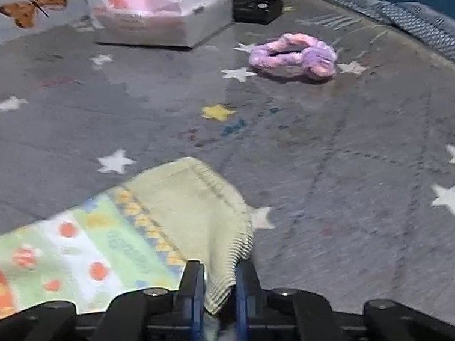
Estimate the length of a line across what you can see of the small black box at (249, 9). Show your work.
Actual size: about 5.2 cm
Opposite edges: (232, 8), (283, 12)
Size in the image = sqrt((283 - 232)^2 + (12 - 8)^2) = 51 px
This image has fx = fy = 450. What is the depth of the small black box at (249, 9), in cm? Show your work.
Distance = focal length * actual size / size in the image = 450 * 5.2 / 51 = 45.9 cm
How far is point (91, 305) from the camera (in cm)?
16.7
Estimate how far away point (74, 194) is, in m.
0.236
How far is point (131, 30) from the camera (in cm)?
40.3
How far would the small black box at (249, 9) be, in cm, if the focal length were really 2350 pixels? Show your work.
Distance = focal length * actual size / size in the image = 2350 * 5.2 / 51 = 239.6 cm
